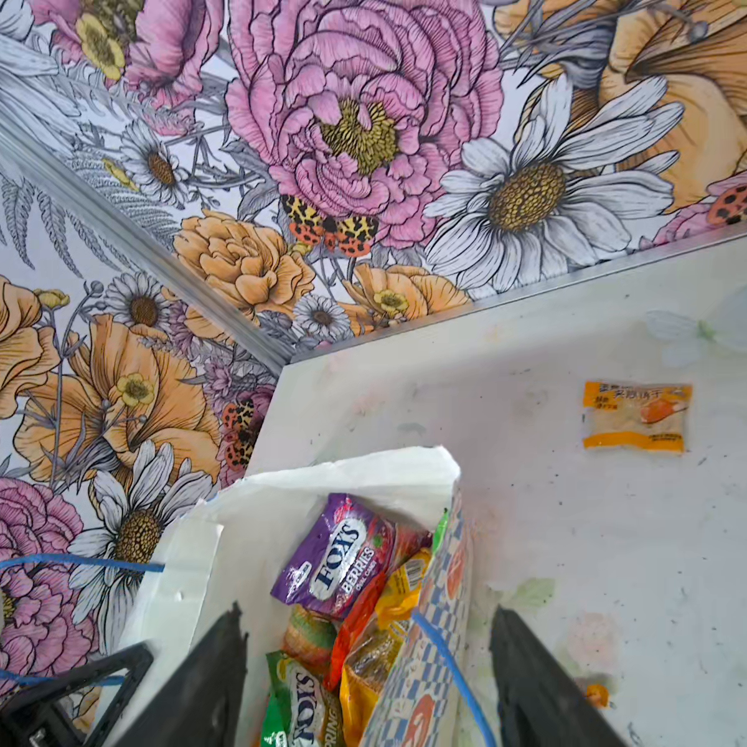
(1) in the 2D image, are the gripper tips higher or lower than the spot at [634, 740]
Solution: higher
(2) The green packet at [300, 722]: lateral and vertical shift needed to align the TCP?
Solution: left: 5.3 cm and down: 30.8 cm
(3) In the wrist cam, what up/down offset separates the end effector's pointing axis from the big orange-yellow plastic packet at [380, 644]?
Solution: down: 26.9 cm
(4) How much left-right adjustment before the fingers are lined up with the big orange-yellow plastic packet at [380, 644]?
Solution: right: 1.6 cm
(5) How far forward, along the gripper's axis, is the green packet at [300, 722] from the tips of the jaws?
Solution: 14.2 cm
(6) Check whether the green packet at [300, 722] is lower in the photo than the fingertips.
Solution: yes
